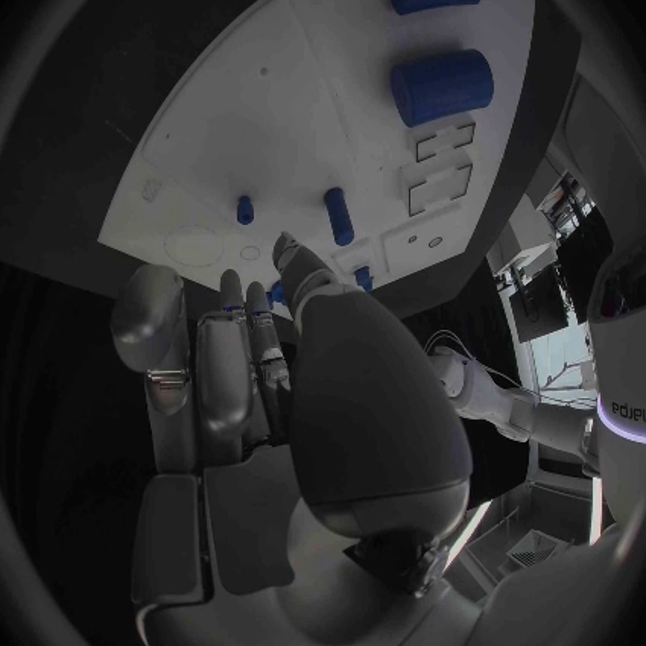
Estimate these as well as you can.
* **farther item, the point at 224,236 vs the point at 377,123:** the point at 224,236
* **the point at 362,210 z-depth:** 192 millimetres
* **nearer the camera, the point at 440,174 or the point at 190,201:** the point at 190,201
* **the point at 224,236 → the point at 377,123 length:** 154 millimetres
* **point-to-point distance the point at 362,210–the point at 440,174:** 80 millimetres
* **the point at 243,151 camera range:** 104 millimetres
